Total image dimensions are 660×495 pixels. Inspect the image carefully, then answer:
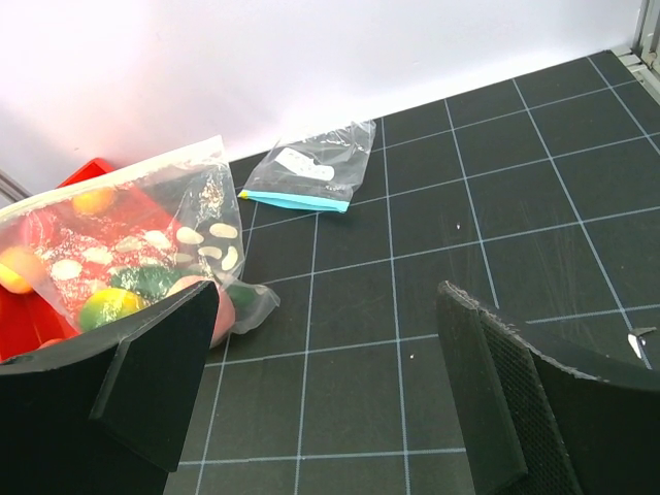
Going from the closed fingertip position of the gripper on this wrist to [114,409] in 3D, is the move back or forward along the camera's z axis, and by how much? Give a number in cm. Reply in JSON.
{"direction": "back", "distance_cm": 7.0}

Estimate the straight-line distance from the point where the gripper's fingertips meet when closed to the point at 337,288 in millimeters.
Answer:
344

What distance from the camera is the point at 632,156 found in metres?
0.458

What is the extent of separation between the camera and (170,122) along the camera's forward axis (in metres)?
0.728

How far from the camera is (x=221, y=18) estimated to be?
589 mm

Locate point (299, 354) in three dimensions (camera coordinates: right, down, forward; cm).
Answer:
(-3.6, 12.1, 45.5)

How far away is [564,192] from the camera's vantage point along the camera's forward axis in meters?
0.462

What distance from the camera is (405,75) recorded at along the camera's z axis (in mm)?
647

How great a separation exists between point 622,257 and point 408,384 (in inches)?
9.61

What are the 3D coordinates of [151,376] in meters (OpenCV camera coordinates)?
(-0.043, 0.031, 0.095)

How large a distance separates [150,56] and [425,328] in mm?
589

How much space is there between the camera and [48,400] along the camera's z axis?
0.200ft

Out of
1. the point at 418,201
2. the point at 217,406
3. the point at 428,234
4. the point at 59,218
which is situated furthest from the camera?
the point at 418,201

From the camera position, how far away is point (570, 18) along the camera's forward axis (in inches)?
22.51

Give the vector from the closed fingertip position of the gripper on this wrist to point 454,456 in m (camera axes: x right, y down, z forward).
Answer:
(0.107, 0.160, 0.191)

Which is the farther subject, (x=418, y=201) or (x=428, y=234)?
(x=418, y=201)

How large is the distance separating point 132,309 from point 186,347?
1.213 ft

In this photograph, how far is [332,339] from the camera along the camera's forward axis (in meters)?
0.451

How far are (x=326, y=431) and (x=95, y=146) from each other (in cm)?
70.5

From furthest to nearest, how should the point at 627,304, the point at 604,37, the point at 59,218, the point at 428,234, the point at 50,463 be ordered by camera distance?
the point at 604,37
the point at 428,234
the point at 59,218
the point at 627,304
the point at 50,463

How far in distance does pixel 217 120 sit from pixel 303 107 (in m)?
0.160

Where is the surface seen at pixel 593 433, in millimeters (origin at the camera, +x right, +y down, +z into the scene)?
(40, 28, 60)

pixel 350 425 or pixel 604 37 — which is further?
pixel 604 37

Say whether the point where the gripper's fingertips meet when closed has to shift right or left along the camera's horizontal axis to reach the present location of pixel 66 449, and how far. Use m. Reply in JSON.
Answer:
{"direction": "left", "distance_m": 0.042}

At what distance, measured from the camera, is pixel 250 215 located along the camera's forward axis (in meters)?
0.640

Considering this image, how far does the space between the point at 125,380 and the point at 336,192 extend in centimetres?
49.9
